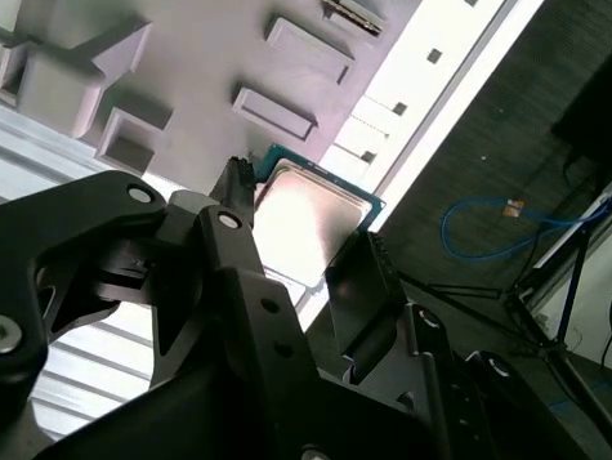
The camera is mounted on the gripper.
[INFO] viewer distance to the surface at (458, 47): 13.8 in.
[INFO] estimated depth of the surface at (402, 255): 56.6 in.
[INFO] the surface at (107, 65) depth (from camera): 9.8 in.
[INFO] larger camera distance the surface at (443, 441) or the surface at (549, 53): The surface at (549, 53).
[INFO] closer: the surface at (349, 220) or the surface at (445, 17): The surface at (349, 220).
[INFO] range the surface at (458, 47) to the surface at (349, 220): 9.5 in.
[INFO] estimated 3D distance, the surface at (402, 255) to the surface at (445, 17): 44.5 in.
